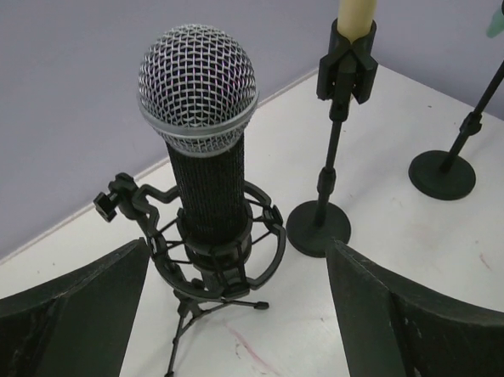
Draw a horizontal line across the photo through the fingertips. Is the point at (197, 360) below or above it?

Below.

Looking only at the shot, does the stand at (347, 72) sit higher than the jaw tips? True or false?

True.

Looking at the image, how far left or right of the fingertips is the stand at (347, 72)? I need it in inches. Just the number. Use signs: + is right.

+3.7

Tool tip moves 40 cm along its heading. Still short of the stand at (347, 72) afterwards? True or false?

False.

